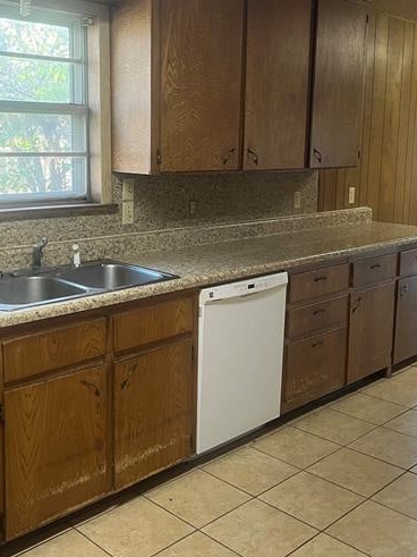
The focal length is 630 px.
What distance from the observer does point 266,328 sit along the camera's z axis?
3008 millimetres

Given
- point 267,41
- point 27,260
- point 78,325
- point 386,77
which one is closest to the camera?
point 78,325

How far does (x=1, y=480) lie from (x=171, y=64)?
1824 millimetres

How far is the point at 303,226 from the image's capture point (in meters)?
4.05

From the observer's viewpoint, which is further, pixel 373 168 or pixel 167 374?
pixel 373 168

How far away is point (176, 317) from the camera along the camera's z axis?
2.60 m

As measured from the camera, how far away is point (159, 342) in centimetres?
256

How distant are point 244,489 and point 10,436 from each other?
42.1 inches

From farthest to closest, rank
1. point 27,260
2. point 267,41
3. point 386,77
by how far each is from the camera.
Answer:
point 386,77, point 267,41, point 27,260

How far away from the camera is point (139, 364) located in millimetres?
2501

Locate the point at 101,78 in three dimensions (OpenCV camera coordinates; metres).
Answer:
(-0.50, -0.93, 2.87)

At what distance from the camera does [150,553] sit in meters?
2.31

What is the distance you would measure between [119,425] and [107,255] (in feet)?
2.79

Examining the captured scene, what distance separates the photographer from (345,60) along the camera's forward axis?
3670mm

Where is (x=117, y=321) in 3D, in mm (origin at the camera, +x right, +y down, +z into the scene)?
(-343, 160, 2378)

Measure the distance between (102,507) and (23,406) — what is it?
0.66 metres

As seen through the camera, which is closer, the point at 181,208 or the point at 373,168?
the point at 181,208

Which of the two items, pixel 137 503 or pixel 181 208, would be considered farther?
pixel 181 208

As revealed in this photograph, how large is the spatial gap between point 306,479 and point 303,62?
7.00 feet

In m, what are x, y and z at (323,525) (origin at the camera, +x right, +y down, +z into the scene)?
(0.44, 0.95, 2.51)

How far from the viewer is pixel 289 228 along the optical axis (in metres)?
3.95

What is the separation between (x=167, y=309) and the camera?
8.38 feet

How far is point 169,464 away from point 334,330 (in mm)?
1249
